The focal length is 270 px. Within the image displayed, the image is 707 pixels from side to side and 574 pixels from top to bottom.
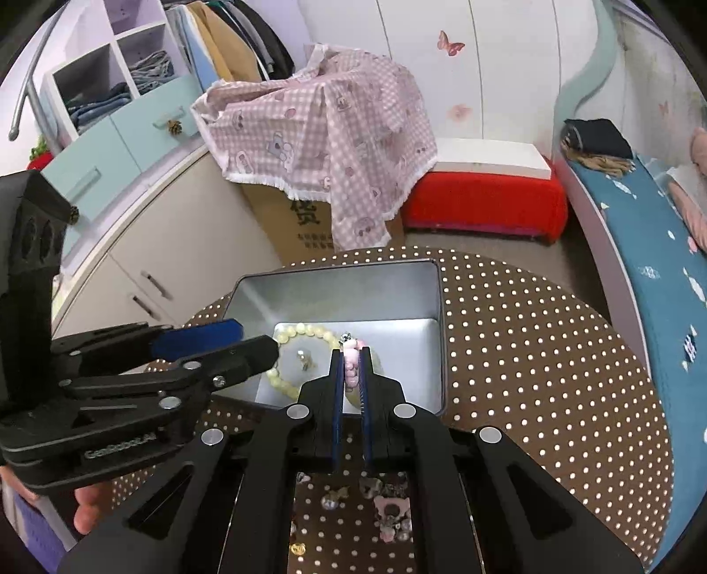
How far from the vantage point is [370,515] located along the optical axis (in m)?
0.131

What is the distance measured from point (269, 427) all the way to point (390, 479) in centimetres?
11.9

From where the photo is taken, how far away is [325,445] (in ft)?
0.226

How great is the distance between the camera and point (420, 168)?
988 millimetres

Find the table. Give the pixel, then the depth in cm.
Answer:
(553,353), 16.0 cm

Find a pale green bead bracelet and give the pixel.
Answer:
(305, 329)

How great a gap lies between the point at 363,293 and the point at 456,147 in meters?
1.192

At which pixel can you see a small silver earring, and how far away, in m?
[305,359], 0.210 m

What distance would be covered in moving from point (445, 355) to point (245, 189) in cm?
94.7

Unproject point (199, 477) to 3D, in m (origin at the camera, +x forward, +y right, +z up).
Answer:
(0.048, -0.036, -0.044)

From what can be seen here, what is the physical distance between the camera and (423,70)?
2.958 feet

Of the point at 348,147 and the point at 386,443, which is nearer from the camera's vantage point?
the point at 386,443

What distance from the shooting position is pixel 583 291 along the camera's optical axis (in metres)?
0.859

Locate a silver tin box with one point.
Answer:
(438, 309)

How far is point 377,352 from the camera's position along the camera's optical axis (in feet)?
0.672

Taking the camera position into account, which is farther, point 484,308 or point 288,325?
point 288,325

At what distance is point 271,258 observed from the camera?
1105 millimetres

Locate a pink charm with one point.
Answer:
[351, 369]

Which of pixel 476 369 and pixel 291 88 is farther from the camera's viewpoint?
pixel 291 88

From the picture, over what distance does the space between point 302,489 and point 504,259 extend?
1.217 m

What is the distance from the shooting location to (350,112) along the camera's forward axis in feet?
1.928

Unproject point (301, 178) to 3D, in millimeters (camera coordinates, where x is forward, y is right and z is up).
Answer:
(663, -124, 302)
